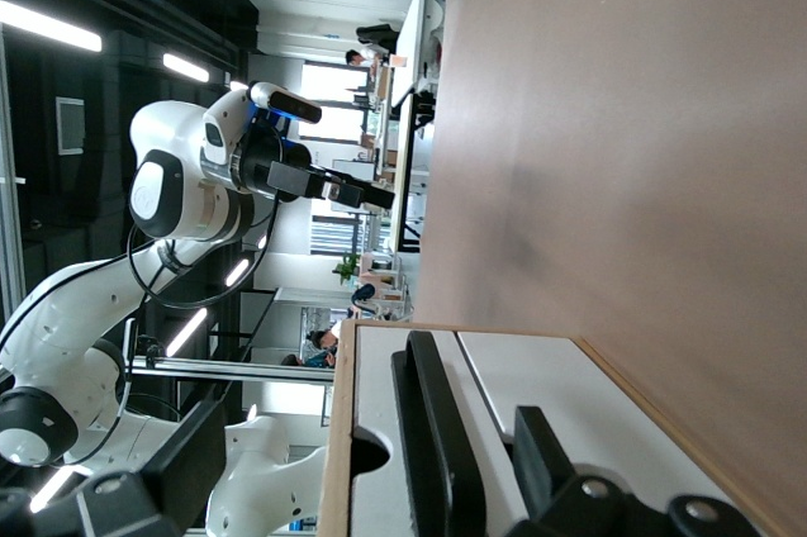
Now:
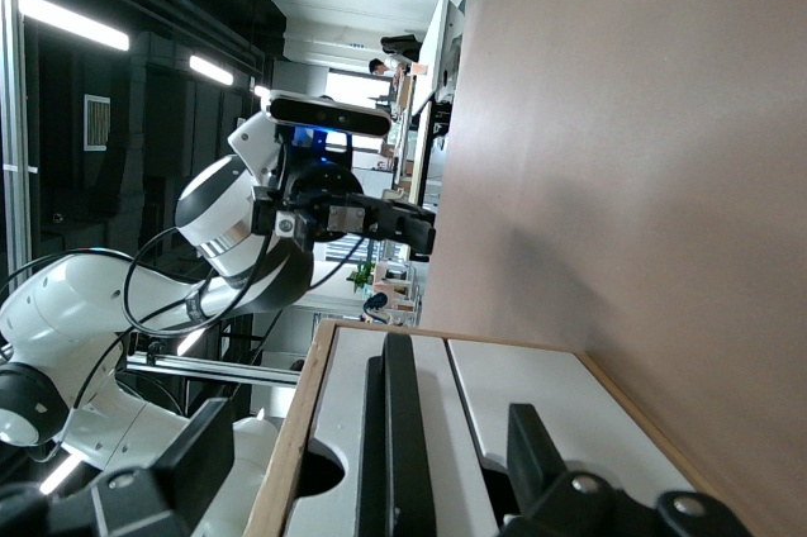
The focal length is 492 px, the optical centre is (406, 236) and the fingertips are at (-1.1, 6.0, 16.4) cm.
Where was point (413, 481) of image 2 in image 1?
[461, 452]
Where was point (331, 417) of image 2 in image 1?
[369, 407]
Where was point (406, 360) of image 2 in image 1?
[432, 355]
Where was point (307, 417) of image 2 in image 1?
[349, 408]
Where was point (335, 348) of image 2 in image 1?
[359, 346]
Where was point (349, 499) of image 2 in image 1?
[399, 473]
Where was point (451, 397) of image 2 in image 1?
[468, 383]
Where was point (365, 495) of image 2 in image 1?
[414, 468]
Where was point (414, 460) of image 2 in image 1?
[457, 437]
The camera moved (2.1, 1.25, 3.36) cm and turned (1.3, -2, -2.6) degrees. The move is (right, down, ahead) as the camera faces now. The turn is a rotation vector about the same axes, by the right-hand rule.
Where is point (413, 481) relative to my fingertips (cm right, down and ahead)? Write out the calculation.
Match in image 1: (461, 452)
Lens distortion: small
Without the rotation = (461, 452) rotated by (-1.3, 2, 2.6) degrees = (469, 469)
Parallax in x = 469 - 413 = 56 px
Pixels from centre = 469 - 406 = 63 px
Depth = (focal length * move right - pixels from centre * move ahead) / parallax = (492 * 2.1 - 63 * 3.36) / 56 = (1033.2 - 211.68) / 56 = 821.52 / 56 = 14.7 cm
Right of the camera = (x - centre x) * depth / focal length = (413 - 406) * 14.7 / 492 = 0.2 cm
Down from the camera = (y - centre y) * depth / focal length = (481 - 236) * 14.7 / 492 = 7.3 cm
Offset = (right, down, depth) - fingertips = (0.2, 7.3, 14.7) - (-1.1, 6.0, 16.4) = (1.3, 1.3, -1.7) cm
Between the fingers? maybe
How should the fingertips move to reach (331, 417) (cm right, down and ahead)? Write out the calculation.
Match in image 1: (369, 407)
Lens distortion: small
Without the rotation = (369, 407) rotated by (-1.3, 2, 2.6) degrees = (378, 418)
Parallax in x = 378 - 331 = 47 px
Pixels from centre = 378 - 406 = -28 px
Depth = (focal length * move right - pixels from centre * move ahead) / parallax = (492 * 2.1 - (-28) * 3.36) / 47 = (1033.2 - (-94.08)) / 47 = 1127.28 / 47 = 24.0 cm
Right of the camera = (x - centre x) * depth / focal length = (331 - 406) * 24.0 / 492 = -3.7 cm
Down from the camera = (y - centre y) * depth / focal length = (417 - 236) * 24.0 / 492 = 8.8 cm
Offset = (right, down, depth) - fingertips = (-3.7, 8.8, 24.0) - (-1.1, 6.0, 16.4) = (-2.6, 2.8, 7.6) cm
Between the fingers? no
